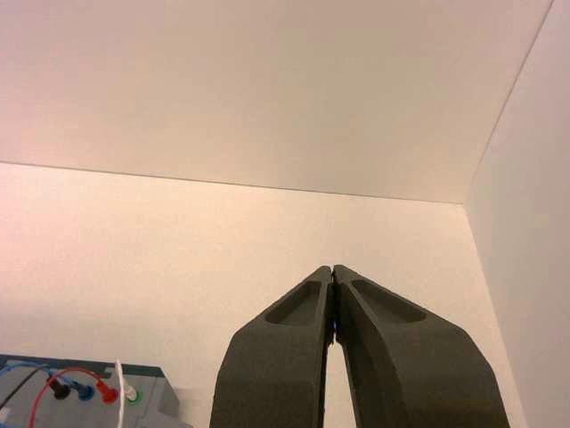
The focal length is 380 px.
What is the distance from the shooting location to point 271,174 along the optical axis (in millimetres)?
654

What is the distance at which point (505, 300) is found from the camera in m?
0.499

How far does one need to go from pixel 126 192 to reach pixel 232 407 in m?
0.673

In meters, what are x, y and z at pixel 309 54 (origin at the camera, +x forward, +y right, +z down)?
(0.509, 0.034, -0.216)

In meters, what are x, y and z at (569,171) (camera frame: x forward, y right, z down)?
(0.392, 0.313, -0.047)

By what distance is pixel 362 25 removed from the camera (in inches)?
18.75

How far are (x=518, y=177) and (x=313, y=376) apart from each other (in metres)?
0.525

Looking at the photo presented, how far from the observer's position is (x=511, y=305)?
483 mm

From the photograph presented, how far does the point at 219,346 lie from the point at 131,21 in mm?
438

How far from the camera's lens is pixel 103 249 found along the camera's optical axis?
1.953 feet

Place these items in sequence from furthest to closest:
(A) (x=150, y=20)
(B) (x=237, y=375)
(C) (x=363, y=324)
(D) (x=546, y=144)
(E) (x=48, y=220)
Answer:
1. (E) (x=48, y=220)
2. (A) (x=150, y=20)
3. (D) (x=546, y=144)
4. (C) (x=363, y=324)
5. (B) (x=237, y=375)

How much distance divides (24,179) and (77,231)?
18.3cm

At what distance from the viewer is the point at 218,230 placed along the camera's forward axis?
0.622m

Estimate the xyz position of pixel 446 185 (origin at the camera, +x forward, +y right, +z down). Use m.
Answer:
(0.631, 0.278, -0.050)

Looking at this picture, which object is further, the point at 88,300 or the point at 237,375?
the point at 88,300

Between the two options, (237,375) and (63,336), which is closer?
(237,375)

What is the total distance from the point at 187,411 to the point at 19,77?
1.754 feet

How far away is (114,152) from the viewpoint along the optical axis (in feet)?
2.166

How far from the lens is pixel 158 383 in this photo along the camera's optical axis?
1.233ft

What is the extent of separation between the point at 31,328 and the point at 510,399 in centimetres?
60.4

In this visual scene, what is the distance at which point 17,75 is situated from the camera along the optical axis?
584 millimetres

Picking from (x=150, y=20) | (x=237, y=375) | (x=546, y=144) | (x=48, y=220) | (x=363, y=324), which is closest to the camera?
(x=237, y=375)

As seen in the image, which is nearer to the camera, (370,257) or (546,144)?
(546,144)
